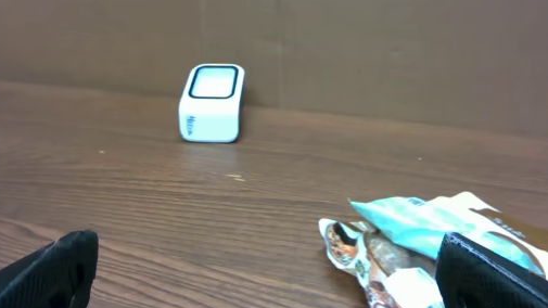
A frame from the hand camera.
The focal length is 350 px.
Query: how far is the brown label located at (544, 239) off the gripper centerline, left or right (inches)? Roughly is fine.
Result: 11 inches right.
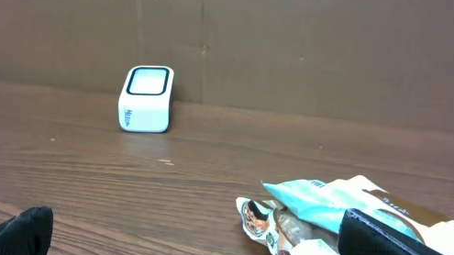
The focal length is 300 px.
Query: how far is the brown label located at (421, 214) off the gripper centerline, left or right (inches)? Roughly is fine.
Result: 10 inches right.
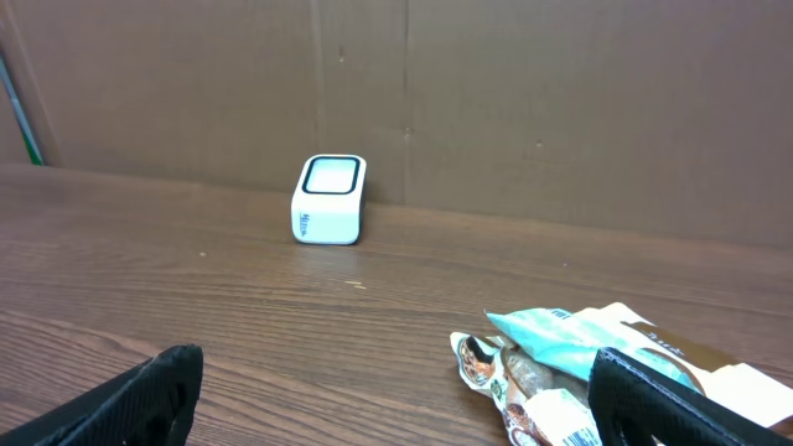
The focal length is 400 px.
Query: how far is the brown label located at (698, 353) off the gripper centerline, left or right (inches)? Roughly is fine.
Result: 10 inches right.
